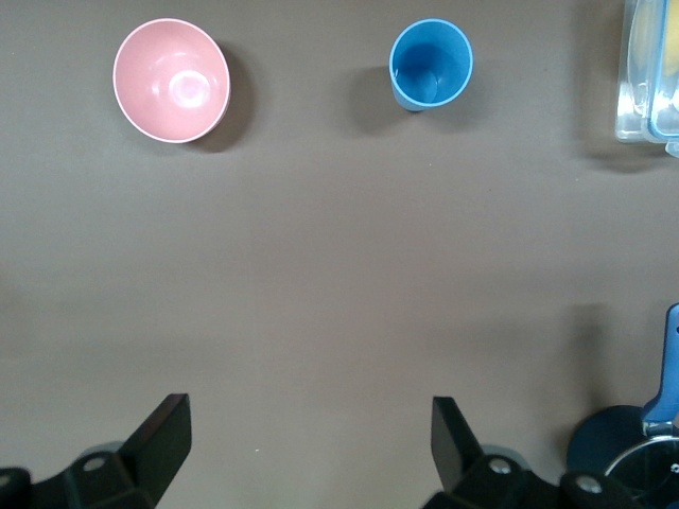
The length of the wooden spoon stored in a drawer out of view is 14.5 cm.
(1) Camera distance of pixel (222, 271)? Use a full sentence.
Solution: The image puts pixel (222, 271) at a depth of 56.0 cm.
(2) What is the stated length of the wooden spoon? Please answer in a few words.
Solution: 14.5 cm
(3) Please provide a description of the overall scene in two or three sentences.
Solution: The photograph shows a plain grey-beige surface viewed from above, with a pink bowl at the upper left, a blue cup near the top and a clear container partly visible at the upper right. A dark blue pot with a transparent lid and a blue handle is partly visible at the lower right. Two black gripper fingers extend into view along the bottom edge.
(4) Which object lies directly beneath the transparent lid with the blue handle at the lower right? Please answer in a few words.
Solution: A dark blue pot.
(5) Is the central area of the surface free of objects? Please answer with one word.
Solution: Yes
